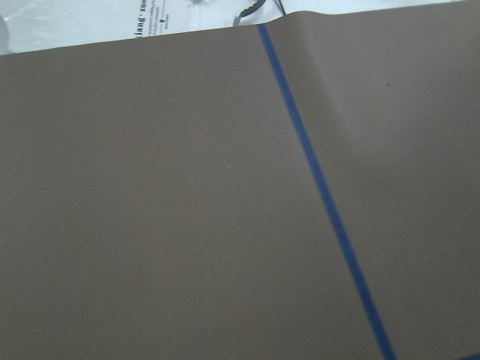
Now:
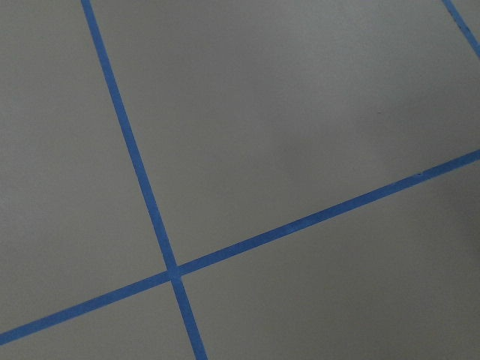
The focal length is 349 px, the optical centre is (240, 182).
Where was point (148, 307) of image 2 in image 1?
out of view
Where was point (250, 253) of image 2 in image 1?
out of view
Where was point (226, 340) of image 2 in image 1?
out of view
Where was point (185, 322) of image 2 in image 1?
out of view
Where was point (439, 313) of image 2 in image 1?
out of view
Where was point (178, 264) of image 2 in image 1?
out of view
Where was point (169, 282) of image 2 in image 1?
out of view
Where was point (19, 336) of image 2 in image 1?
out of view
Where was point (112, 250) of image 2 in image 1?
out of view
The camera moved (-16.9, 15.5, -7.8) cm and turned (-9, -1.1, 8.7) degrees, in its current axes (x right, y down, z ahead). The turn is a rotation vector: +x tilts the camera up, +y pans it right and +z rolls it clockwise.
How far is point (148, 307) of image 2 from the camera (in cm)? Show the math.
Same point in image 1: out of view, so can't triangulate
Estimated depth ≈ 32.1 cm
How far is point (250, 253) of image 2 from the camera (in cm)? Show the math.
Same point in image 1: out of view, so can't triangulate
Estimated depth ≈ 33.4 cm
